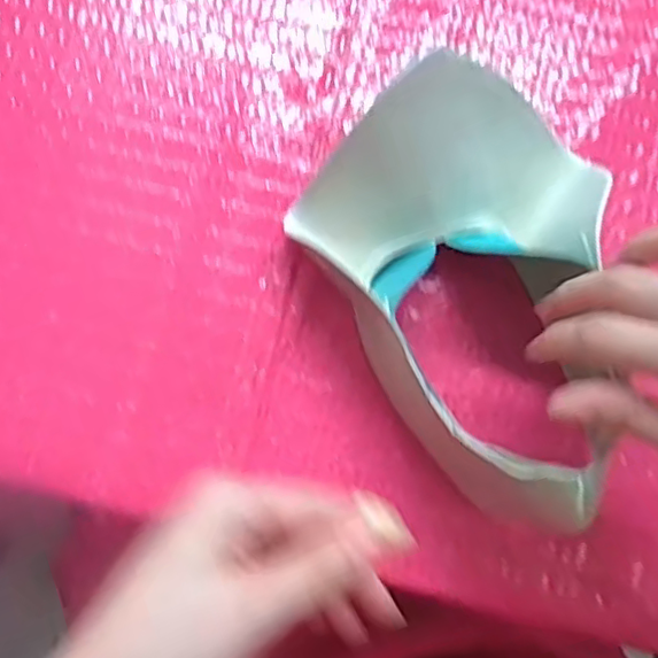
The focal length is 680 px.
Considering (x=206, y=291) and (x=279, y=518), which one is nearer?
(x=279, y=518)

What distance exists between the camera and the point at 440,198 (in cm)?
33.8

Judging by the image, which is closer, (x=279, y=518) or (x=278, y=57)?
(x=279, y=518)

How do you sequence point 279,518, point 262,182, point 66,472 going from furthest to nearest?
1. point 262,182
2. point 66,472
3. point 279,518

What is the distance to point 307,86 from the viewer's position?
0.378 m

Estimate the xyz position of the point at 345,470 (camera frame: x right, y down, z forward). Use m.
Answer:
(0.006, 0.069, 0.343)

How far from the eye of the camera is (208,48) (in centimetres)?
37.5

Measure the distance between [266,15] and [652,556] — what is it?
1.130 feet

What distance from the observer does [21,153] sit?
1.159 ft

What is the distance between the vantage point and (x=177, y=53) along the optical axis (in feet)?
1.224

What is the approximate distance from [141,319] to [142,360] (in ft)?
0.068

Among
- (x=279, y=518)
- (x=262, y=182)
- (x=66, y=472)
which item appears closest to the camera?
(x=279, y=518)

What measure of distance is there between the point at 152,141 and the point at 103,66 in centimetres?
5.5

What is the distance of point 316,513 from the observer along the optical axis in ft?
0.795

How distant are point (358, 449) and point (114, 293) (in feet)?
0.485

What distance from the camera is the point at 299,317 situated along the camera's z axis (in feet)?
1.151

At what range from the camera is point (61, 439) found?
0.327 metres

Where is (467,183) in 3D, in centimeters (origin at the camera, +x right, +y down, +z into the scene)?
(6.5, -7.1, 34.0)

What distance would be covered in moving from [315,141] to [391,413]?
0.150 meters

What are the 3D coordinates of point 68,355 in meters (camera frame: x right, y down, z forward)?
(-0.135, 0.013, 0.336)

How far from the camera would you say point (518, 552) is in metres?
0.344

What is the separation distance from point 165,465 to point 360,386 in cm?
10.4

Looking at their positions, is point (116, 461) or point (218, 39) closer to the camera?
point (116, 461)
